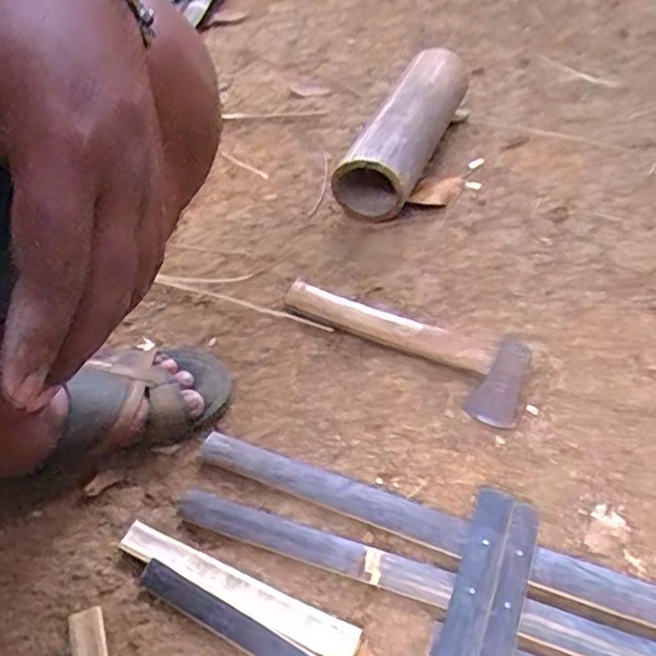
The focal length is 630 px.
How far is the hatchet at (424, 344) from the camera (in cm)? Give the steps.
Edge pixels: (285, 306), (529, 373)
True size ≈ 27.2 cm
Size in the image = √((529 - 285)² + (373 - 306)²) = 253 px
Depth = focal length · true size / size in the image = 630 · 27.2 / 253 = 67.7 cm
